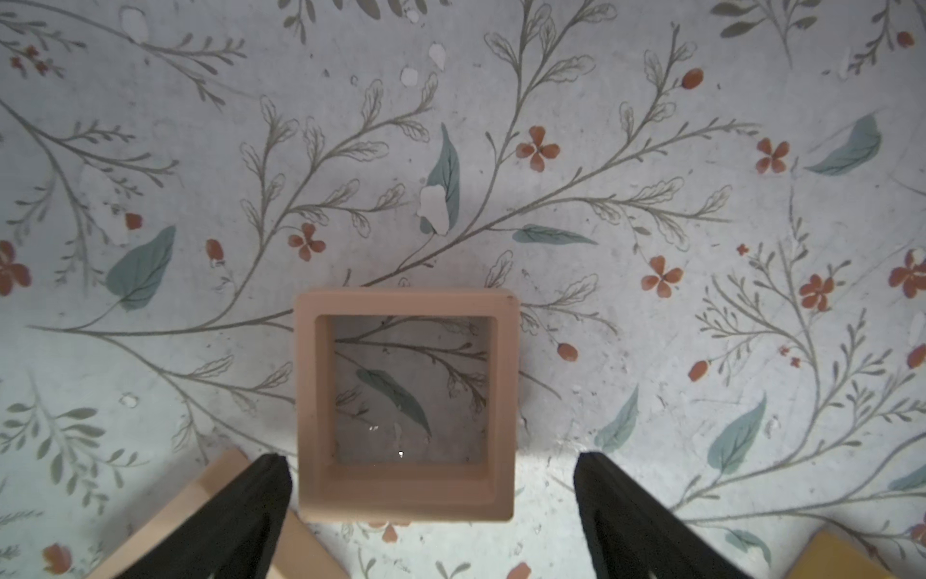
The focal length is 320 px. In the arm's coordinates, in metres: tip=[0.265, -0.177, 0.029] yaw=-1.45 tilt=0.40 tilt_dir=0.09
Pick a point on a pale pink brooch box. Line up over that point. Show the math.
Pale pink brooch box: at (405, 401)
Going straight down, the gripper lands at: (440, 431)
Error right in the picture ≈ -0.012 m
Error up in the picture ≈ 0.011 m
Picture right, in the arm's axes = (cos(yaw), sin(yaw)) = (cos(-1.45), sin(-1.45)) = (0.121, -0.993)
Picture up, in the arm's axes = (-sin(yaw), cos(yaw)) = (0.993, 0.121)
Move = error right × picture right + error up × picture up = -0.012 × (0.121, -0.993) + 0.011 × (0.993, 0.121) = (0.009, 0.013) m
New position = tip + move = (0.265, -0.177) + (0.009, 0.013) = (0.274, -0.164) m
Distance to move = √(0.009² + 0.013²) = 0.016 m
Lined up already (within 0.02 m)? 0.016 < 0.02, so yes
